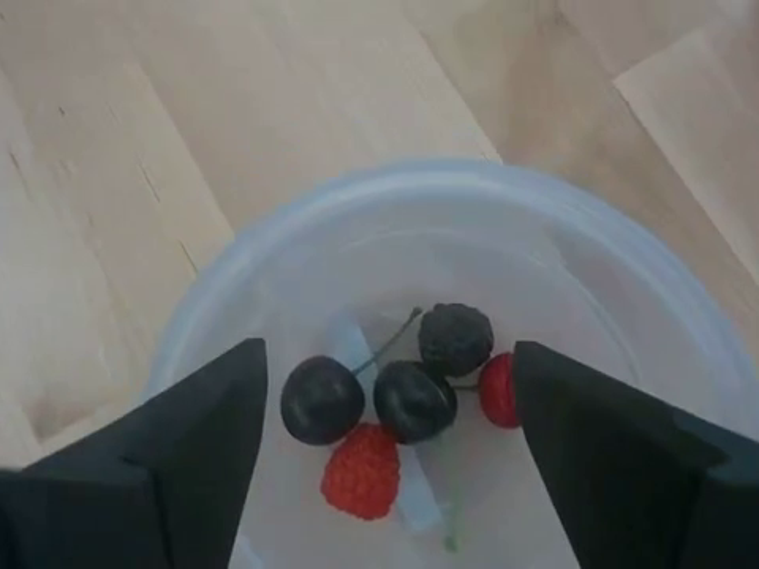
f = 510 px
Which of the red strawberry at (359,484) or the dark round berry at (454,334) leaves more empty space between itself and the bottom of the image? the dark round berry
If this image were a map with north pointing up, which of the dark round berry or the red strawberry at (359,484) would lie further north? the dark round berry
